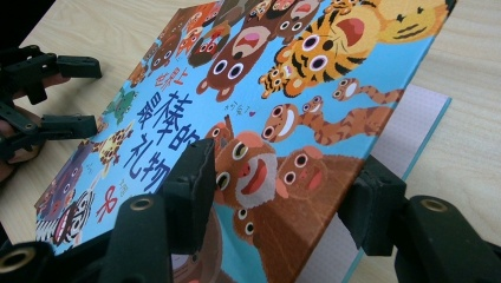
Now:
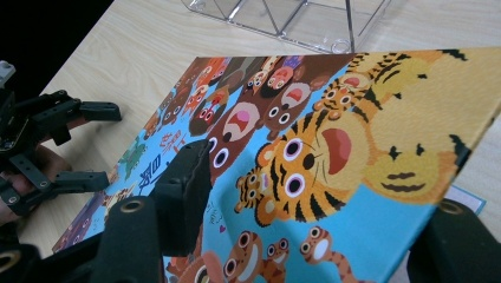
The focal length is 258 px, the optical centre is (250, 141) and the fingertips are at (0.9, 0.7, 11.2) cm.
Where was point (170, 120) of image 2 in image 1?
[162, 64]
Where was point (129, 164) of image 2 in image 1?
[118, 111]
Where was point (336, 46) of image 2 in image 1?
out of view
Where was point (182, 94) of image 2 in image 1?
[171, 41]
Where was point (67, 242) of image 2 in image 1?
[54, 194]
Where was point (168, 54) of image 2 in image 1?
[148, 11]
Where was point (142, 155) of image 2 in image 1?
[133, 99]
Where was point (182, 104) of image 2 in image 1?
[173, 48]
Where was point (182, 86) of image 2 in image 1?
[168, 35]
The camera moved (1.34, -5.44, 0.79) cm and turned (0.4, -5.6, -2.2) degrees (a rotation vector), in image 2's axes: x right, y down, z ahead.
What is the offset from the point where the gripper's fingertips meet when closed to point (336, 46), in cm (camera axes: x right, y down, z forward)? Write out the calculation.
In image 1: out of view, so can't triangulate
Depth by eye ≈ 21.8 cm
Right of the camera = (x − centre x) × depth ÷ focal length = (336 − 250) × 21.8 ÷ 258 = 7.3 cm
Down from the camera = (y − centre y) × depth ÷ focal length = (46 − 141) × 21.8 ÷ 258 = -8.0 cm
Offset = (right, down, depth) − fingertips = (7.3, -8.0, 21.8) − (0.9, 0.7, 11.2) = (6.4, -8.7, 10.6) cm
Between the fingers? no
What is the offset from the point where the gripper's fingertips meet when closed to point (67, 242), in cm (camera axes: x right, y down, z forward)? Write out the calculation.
In image 1: (54, 194)
Lens distortion: small
Corrected for the turn = (54, 194) rotated by (-0.4, 5.6, 2.2) degrees = (89, 186)
Shift in y = 186 − 242 = -56 px
Pixels from centre = 186 − 141 = 45 px
Depth = (focal length × move down − pixels from centre × move ahead) ÷ shift = (258 × (-5.44) − 45 × 0.79) ÷ (-56) = (-1403.52 − 35.55) ÷ (-56) = -1439.07 ÷ (-56) = 25.7 cm
Right of the camera ≈ -18.4 cm
Down from the camera ≈ 10.2 cm
Offset = (right, down, depth) − fingertips = (-18.4, 10.2, 25.7) − (0.9, 0.7, 11.2) = (-19.3, 9.5, 14.5) cm
Between the fingers? no
